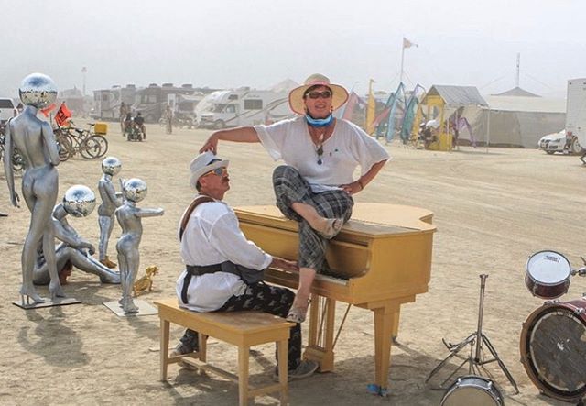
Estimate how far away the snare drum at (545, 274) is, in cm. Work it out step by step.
Opposite edges: (548, 249), (548, 299)
Actual size ≈ 28.2 cm
Size in pixels = 299 - 249 = 50 px
Focal length ≈ 830 px
Depth = focal length · actual size / size in pixels = 830 · 28.2 / 50 = 468.1 cm
